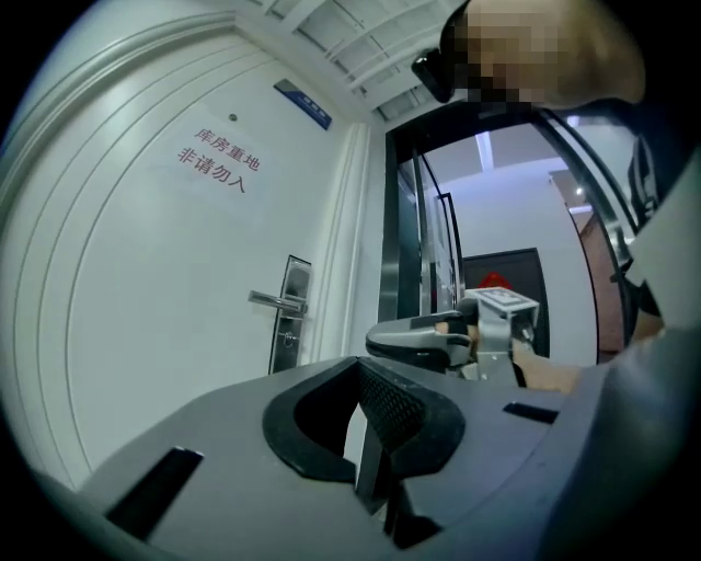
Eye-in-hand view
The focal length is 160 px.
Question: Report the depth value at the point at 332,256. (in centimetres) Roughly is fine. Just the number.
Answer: 49

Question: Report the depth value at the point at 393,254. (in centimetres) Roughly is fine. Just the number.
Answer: 69

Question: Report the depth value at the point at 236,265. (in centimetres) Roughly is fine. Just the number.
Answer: 31

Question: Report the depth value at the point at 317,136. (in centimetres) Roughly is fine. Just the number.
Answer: 53

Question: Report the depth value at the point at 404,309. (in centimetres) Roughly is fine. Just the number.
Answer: 64

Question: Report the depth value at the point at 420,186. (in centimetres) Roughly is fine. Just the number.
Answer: 74

